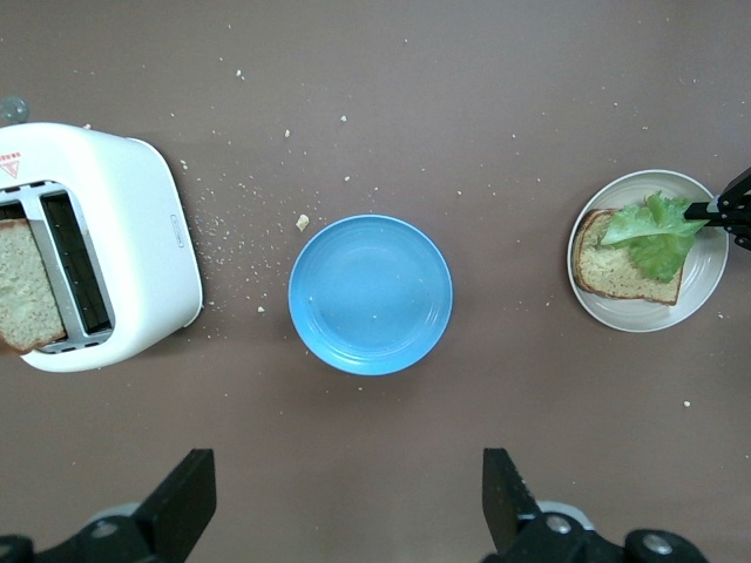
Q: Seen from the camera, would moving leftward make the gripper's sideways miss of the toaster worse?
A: no
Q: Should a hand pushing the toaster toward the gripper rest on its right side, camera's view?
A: no
